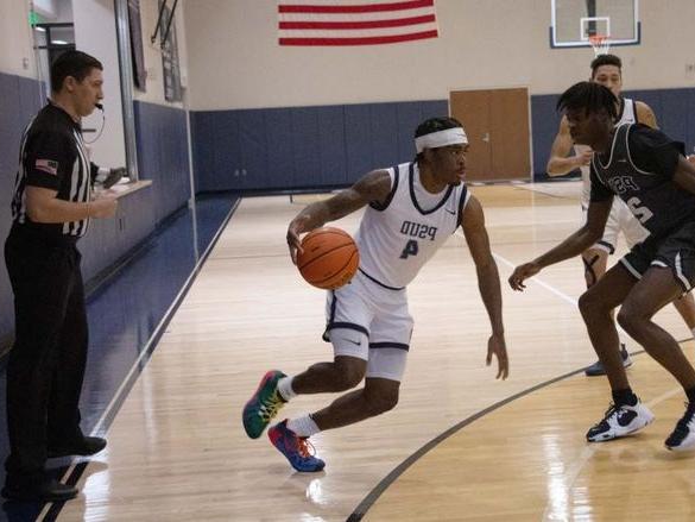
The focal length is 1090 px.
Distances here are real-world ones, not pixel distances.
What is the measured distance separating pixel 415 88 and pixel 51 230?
23.4 m

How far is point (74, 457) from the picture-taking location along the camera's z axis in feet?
17.0

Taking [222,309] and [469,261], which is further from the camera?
[469,261]

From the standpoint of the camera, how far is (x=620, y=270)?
4931 mm

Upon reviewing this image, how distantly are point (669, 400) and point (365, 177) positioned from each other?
2.22 m

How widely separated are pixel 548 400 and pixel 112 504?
2.44m

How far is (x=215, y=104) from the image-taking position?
27.6 meters

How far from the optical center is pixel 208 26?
27.1 metres

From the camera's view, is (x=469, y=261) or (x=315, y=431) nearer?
(x=315, y=431)

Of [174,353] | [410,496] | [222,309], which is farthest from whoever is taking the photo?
[222,309]

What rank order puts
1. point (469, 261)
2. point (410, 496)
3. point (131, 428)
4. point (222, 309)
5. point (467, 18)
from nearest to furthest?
point (410, 496)
point (131, 428)
point (222, 309)
point (469, 261)
point (467, 18)

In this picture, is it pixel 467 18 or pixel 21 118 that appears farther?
pixel 467 18

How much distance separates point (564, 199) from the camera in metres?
20.8

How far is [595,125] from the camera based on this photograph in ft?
15.5

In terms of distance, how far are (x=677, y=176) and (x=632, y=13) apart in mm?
23045

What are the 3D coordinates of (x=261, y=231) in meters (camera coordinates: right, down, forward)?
(-1.33, -0.46, 17.15)

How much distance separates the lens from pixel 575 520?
12.9ft

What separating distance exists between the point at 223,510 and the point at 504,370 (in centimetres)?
128

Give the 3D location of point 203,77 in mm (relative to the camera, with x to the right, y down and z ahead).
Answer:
(-3577, -4558, 27414)

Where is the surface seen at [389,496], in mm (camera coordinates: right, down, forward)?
(166, 936, 4352)

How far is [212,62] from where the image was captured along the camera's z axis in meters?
27.4

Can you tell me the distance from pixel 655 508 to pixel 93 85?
2.88 m

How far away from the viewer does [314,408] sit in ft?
19.4
